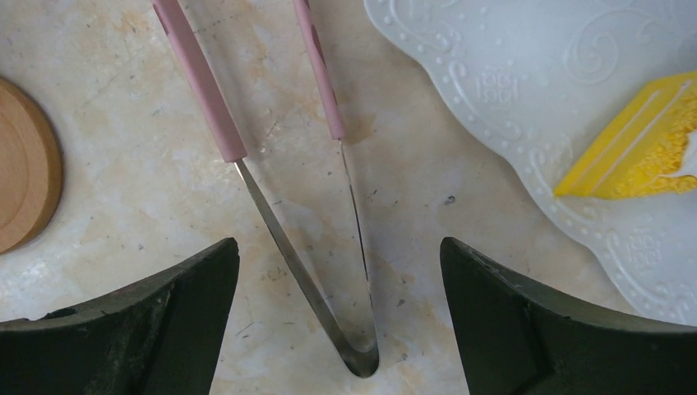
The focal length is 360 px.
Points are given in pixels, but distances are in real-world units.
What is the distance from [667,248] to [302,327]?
0.18 metres

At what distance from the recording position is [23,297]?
17.8 cm

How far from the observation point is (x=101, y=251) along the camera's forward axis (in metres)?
0.17

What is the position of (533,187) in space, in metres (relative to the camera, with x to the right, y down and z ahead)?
(0.079, -0.005, 0.151)

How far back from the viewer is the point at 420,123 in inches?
6.60

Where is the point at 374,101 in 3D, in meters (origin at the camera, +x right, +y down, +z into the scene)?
(0.012, -0.046, 0.167)

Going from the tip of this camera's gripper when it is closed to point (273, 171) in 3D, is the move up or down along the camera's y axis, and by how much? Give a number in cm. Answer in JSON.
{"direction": "up", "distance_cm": 3.4}

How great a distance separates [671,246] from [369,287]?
0.14 meters

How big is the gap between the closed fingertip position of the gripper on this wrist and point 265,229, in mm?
45

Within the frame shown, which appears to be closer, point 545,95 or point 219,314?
point 219,314

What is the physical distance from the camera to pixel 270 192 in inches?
6.77

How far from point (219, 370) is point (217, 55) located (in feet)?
0.51

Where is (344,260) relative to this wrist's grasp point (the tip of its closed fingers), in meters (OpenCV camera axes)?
(0.002, 0.009, 0.027)

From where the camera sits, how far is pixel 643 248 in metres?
0.16

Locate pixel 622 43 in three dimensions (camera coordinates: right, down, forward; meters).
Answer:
(0.124, -0.071, 0.158)

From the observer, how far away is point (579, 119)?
0.16 m

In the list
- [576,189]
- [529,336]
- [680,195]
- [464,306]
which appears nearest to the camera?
[529,336]

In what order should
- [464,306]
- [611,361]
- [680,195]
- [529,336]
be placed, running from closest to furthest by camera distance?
1. [611,361]
2. [529,336]
3. [464,306]
4. [680,195]

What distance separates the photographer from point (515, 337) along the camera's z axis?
3.35 inches

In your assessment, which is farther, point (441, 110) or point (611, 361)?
point (441, 110)

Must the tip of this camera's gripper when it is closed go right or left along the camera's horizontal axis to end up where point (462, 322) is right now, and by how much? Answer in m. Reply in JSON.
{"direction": "right", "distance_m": 0.043}

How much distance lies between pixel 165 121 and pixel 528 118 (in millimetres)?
169

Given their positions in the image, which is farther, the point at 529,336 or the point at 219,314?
the point at 219,314

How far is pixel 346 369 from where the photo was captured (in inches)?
7.19

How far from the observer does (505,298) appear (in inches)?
3.56

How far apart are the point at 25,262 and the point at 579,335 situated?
0.23 metres

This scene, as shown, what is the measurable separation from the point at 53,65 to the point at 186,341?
15.3 centimetres
